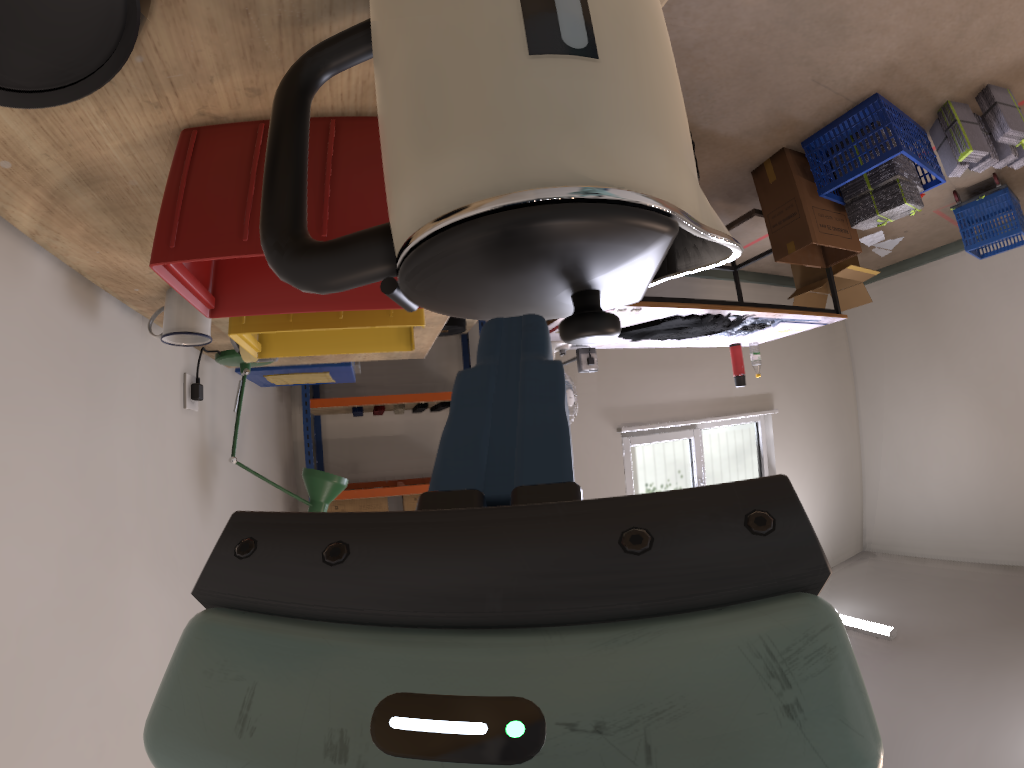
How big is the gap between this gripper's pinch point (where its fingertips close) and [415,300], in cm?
5.7

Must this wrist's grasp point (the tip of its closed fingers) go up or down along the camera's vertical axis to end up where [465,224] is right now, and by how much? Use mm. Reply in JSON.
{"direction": "up", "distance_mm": 36}

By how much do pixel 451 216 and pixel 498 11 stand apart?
0.08 meters

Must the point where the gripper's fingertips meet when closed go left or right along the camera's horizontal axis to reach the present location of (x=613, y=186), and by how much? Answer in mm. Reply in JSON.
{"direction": "right", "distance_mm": 27}

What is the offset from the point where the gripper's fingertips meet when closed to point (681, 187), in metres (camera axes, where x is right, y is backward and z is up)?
(0.054, 0.010, 0.056)

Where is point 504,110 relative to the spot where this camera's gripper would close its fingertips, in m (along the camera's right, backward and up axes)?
(-0.005, 0.028, 0.072)

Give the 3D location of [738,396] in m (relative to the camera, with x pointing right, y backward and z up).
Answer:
(1.714, -3.307, -0.095)

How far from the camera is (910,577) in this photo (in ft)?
8.80

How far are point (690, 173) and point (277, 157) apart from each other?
18.7 centimetres

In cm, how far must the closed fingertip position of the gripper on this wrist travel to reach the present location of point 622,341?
225.7

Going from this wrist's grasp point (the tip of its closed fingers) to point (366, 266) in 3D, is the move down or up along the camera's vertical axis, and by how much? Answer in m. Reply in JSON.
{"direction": "up", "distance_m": 0.038}

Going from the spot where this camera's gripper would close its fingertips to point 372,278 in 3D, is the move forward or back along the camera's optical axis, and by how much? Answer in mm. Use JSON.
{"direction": "forward", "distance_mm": 36}

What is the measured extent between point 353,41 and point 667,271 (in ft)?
0.68

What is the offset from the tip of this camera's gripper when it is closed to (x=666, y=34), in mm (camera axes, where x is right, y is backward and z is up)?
(65, -6, 142)

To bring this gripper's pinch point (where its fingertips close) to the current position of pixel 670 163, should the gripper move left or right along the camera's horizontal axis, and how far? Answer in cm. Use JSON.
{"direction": "right", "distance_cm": 5.0}

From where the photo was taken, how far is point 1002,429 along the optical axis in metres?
2.28

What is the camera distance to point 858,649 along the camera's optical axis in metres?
2.02

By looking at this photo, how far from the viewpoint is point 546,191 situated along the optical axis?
12.4 cm

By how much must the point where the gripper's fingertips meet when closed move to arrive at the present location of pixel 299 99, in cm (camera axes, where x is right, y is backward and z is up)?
(-11.5, -4.8, 14.1)

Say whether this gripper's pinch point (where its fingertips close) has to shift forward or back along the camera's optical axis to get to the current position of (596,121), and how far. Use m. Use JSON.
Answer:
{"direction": "back", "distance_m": 0.028}
